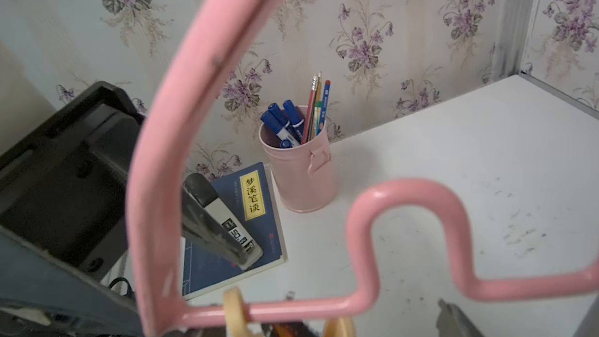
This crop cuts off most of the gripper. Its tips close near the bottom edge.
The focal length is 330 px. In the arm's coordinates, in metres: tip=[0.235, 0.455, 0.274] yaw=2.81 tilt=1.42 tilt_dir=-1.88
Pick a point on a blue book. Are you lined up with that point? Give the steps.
Blue book: pixel (242, 189)
Where the gripper would land if lowered vertically: (327, 322)
Offset right in the image ~ -0.176 m
Offset up in the image ~ 0.332 m
Image right, in the arm's axes = (cos(yaw), sin(yaw)) = (cos(2.81), sin(2.81)) = (-0.946, 0.326)
Image up, in the arm's axes = (-sin(yaw), cos(yaw)) = (-0.326, -0.946)
Move = offset right * image right + offset up * image up = -0.176 * (-0.946, 0.326) + 0.332 * (-0.326, -0.946) = (0.058, -0.371) m
Goal = tip + move = (0.235, 0.455) + (0.058, -0.371) = (0.293, 0.084) m
Length of the move = sqrt(0.058**2 + (-0.371)**2) = 0.376 m
Lined up (within 0.02 m)? 0.376 >= 0.02, so no
